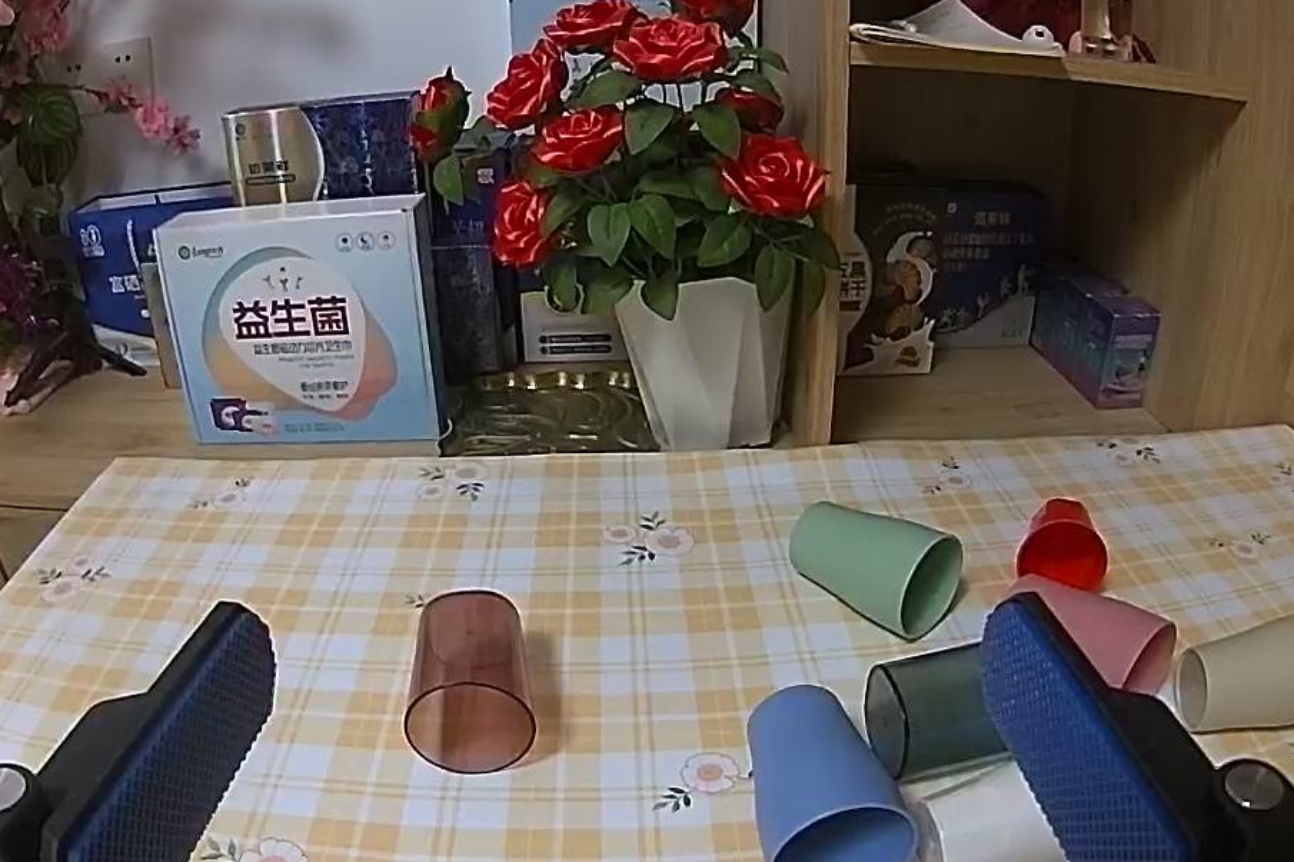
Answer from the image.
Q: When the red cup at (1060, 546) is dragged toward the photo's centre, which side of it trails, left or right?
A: right
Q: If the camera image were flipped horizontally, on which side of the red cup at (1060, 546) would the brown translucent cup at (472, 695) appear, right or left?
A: right
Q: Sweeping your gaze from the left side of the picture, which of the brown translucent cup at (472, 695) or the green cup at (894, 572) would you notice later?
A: the green cup
